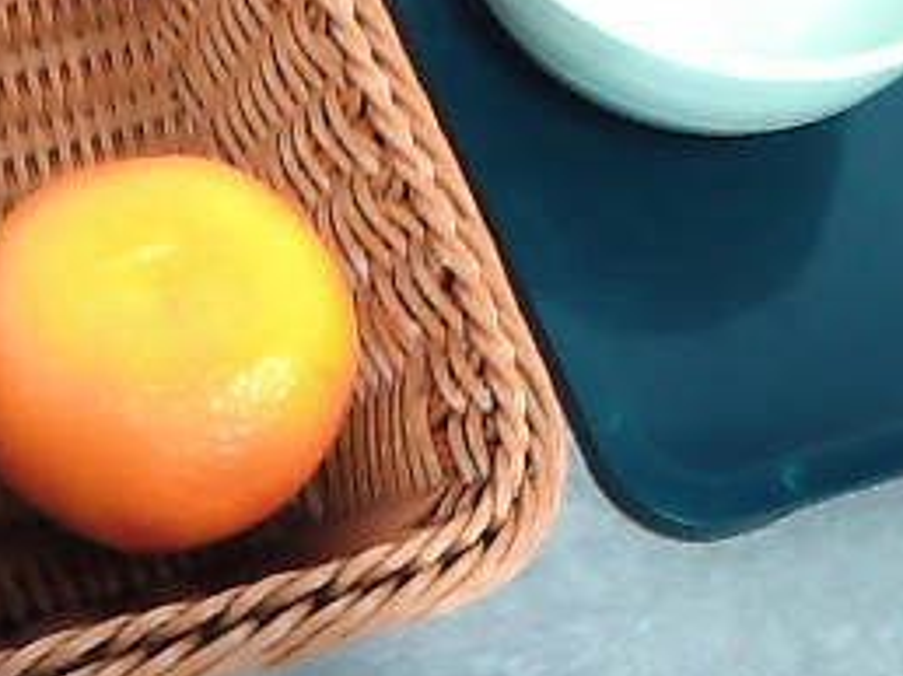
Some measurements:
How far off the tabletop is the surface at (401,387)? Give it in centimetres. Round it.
Around 4 cm.

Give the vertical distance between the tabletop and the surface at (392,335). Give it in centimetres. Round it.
Around 4 cm.

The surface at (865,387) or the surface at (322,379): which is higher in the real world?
The surface at (322,379).

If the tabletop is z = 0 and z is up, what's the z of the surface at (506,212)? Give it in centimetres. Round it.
Around 0 cm.

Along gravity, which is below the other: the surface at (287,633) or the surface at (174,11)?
The surface at (174,11).

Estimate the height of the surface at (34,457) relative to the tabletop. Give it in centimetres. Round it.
Around 6 cm.

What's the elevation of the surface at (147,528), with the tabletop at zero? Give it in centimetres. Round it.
Around 5 cm.

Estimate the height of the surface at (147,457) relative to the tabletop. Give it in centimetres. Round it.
Around 6 cm.

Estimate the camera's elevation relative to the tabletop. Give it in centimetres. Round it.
Around 32 cm.

